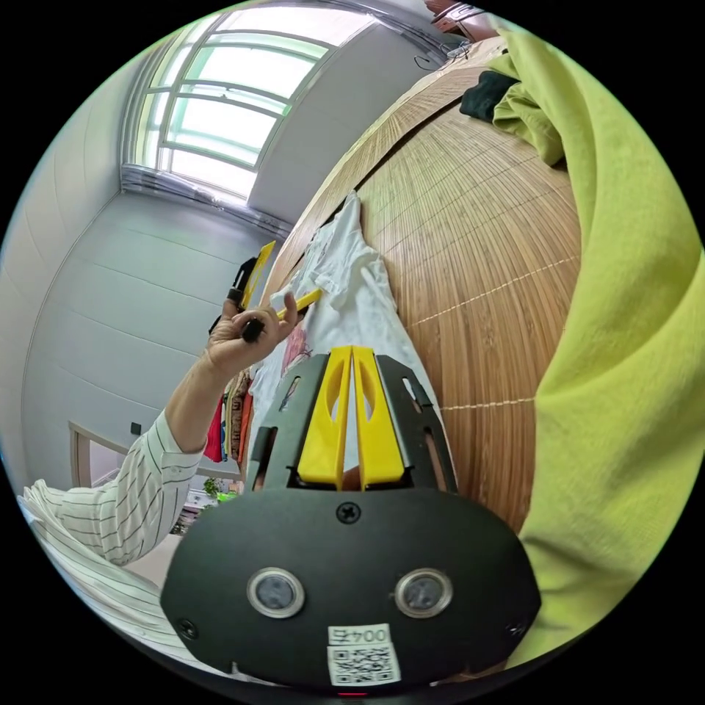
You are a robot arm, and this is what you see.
<question>Which is more close to camera, the spot at pixel (504, 267) or the spot at pixel (351, 532)?</question>
<answer>The spot at pixel (351, 532)</answer>
<question>Along the viewing direction, how far away is the spot at pixel (309, 454)?</question>
<answer>64 mm</answer>
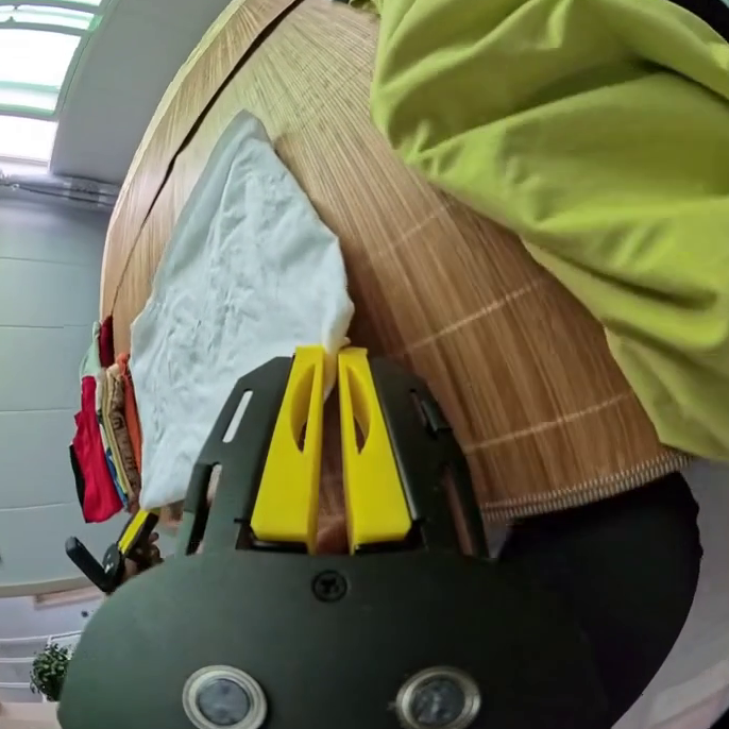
<question>Which is more close to camera, the spot at pixel (375, 306) or the spot at pixel (468, 356)?</question>
<answer>The spot at pixel (468, 356)</answer>
<question>Along the viewing direction, how far away is the spot at pixel (368, 298)?</question>
<answer>198 mm</answer>
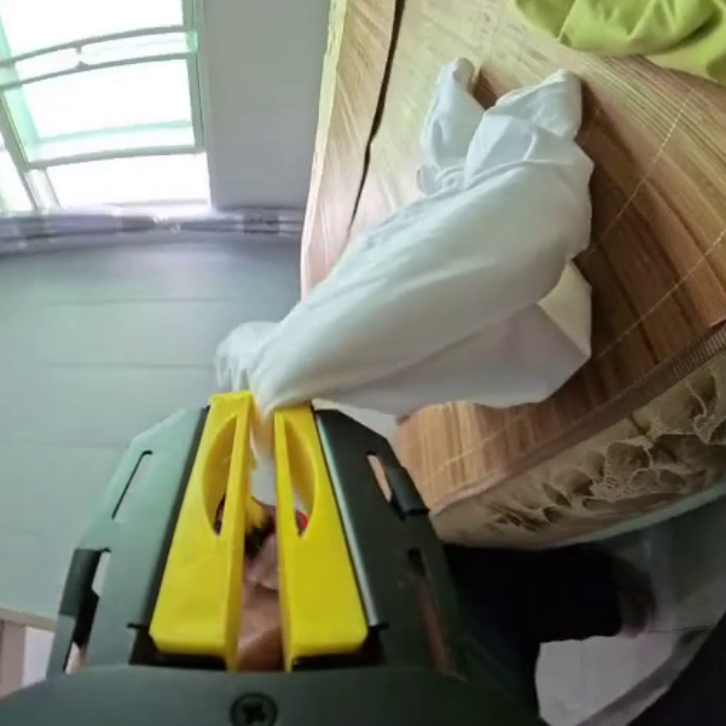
<question>Which is more close to camera, the spot at pixel (246, 178) or the spot at pixel (144, 644)?</question>
<answer>The spot at pixel (144, 644)</answer>
<question>Along the viewing direction, how far away is the spot at pixel (170, 232)?</question>
<answer>2608 mm</answer>
